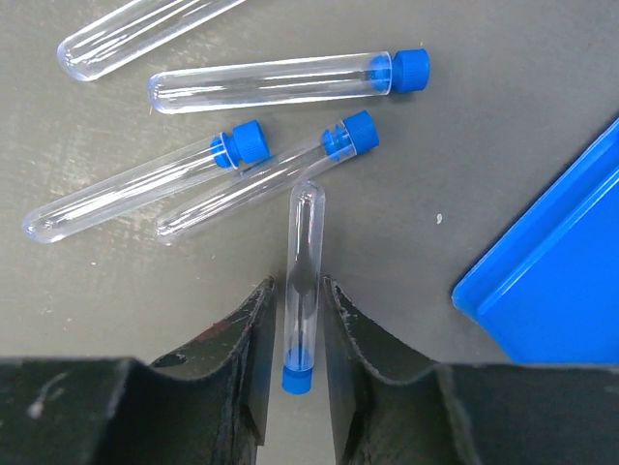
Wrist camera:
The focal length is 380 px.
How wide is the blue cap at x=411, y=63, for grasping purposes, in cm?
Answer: ~1 centimetre
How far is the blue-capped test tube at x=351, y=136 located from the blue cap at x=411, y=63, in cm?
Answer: ~3 centimetres
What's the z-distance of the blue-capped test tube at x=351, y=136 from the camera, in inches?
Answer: ~5 inches
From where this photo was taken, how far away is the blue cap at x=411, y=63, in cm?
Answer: ~12 centimetres
